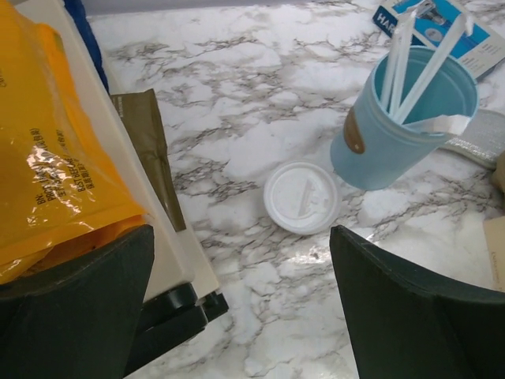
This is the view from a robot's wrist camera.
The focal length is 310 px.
What's the grasp width for the white lid? -> 9.6 centimeters
Say how far the light-blue mug seen at 374,150 is from the white lid seen at 302,199. -> 10.3 centimeters
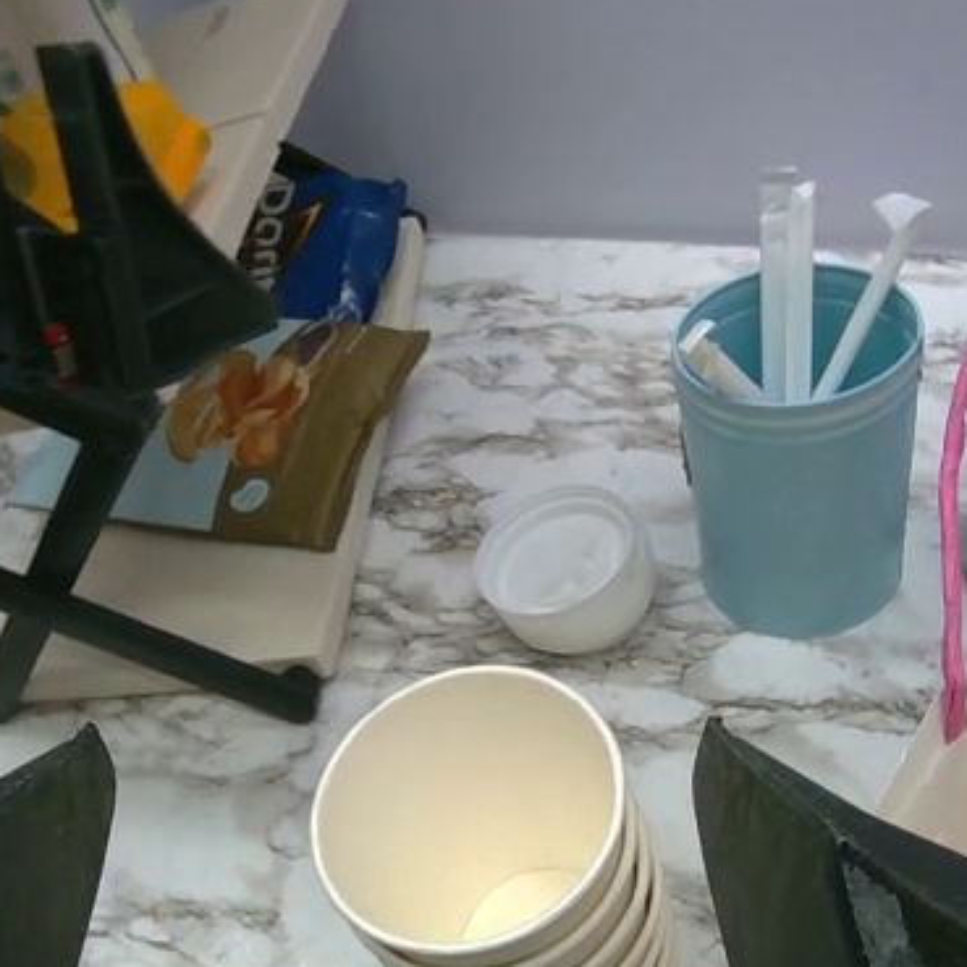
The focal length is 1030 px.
What's the grasp width for the lid seen at 559,549? -> 9.3 centimeters
Say how far the yellow pouch seen at 176,142 is from the lid seen at 559,549. -> 28.2 centimeters
